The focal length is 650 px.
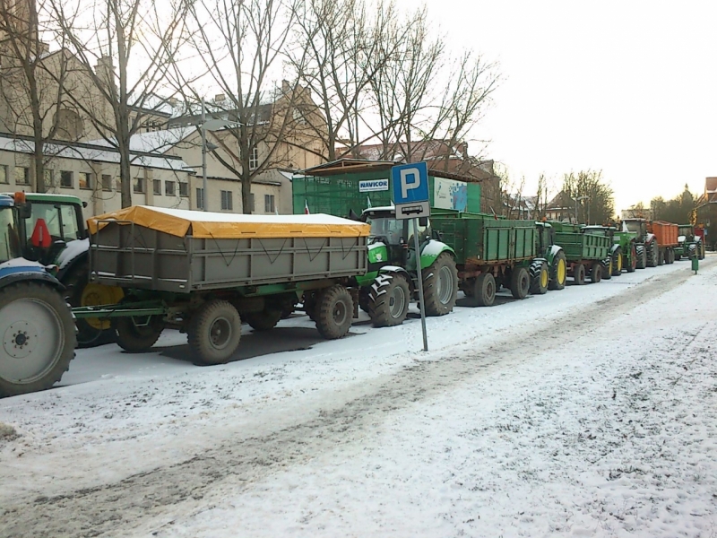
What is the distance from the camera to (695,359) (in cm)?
866

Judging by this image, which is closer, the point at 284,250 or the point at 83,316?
the point at 83,316

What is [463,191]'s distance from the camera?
26469mm

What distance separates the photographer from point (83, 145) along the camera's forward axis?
18812 millimetres

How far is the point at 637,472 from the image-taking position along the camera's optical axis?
460 centimetres

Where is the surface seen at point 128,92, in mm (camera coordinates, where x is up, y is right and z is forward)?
(4089, -5338, 14984)

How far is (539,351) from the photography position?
31.3ft

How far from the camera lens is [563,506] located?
4.07 m

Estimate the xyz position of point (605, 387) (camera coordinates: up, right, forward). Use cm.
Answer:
(-130, 270, 706)

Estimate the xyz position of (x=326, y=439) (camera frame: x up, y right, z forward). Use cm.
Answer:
(-146, -27, 552)

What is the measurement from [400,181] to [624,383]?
4342 millimetres

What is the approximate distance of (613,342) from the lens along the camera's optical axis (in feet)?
32.7

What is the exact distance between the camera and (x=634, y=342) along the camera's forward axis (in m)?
10.0

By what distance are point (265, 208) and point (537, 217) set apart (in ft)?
99.0

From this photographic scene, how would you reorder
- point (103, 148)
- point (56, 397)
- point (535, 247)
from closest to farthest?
point (56, 397) → point (535, 247) → point (103, 148)

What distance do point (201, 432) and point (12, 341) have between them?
289 cm

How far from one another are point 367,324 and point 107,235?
5550 mm

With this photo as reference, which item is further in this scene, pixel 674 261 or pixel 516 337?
pixel 674 261

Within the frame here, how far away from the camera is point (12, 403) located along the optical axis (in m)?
6.69

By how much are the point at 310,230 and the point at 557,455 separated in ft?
20.3

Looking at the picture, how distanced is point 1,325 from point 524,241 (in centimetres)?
1434

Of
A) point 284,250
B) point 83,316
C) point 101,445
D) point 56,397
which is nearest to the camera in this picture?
point 101,445

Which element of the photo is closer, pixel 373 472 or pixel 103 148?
pixel 373 472
